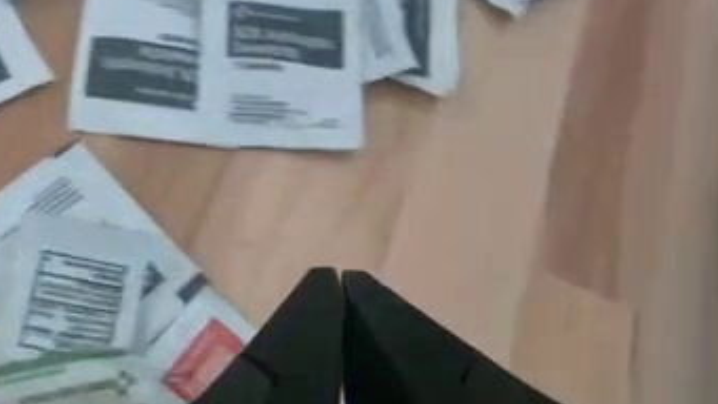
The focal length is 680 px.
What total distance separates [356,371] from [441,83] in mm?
156

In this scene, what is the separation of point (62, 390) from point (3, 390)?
14mm

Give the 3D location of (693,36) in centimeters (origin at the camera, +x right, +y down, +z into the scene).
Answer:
(12.8, -6.4, 28.0)

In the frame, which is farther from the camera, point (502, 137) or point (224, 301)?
point (502, 137)

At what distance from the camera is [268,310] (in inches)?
7.42

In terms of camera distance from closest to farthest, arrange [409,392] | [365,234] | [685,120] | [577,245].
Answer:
[409,392] → [365,234] → [577,245] → [685,120]

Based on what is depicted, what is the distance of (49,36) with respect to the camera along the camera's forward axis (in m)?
0.19

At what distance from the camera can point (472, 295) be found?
21.0cm

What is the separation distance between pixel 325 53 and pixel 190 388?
110mm

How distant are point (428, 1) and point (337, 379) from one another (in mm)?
191

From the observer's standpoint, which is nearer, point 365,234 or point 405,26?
point 365,234

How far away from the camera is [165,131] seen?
19.4cm

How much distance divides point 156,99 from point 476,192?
104mm

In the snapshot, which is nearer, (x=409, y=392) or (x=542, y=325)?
(x=409, y=392)

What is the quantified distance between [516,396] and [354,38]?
0.17 meters

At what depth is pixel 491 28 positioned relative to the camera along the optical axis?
248 mm

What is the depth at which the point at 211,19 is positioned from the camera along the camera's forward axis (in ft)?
0.69

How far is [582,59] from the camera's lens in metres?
0.26

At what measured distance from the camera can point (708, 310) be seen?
0.24 m

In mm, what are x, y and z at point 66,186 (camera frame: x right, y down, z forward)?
(-80, -4, 179)

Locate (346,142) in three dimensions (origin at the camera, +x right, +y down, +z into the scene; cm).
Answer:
(-0.4, -1.9, 21.2)

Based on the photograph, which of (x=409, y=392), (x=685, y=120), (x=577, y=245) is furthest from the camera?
(x=685, y=120)

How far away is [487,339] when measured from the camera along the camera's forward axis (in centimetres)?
20.7
